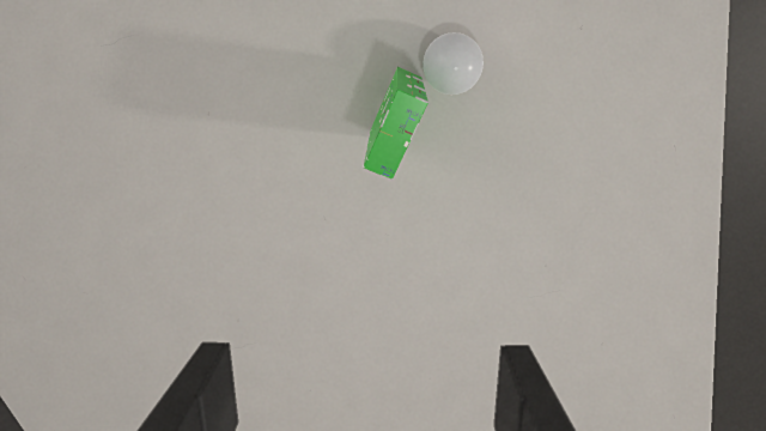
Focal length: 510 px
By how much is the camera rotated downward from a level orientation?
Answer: approximately 66 degrees
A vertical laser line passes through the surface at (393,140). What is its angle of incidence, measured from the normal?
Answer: approximately 0 degrees
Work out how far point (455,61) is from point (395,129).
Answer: approximately 10 centimetres
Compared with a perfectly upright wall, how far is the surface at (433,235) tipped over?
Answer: approximately 90 degrees
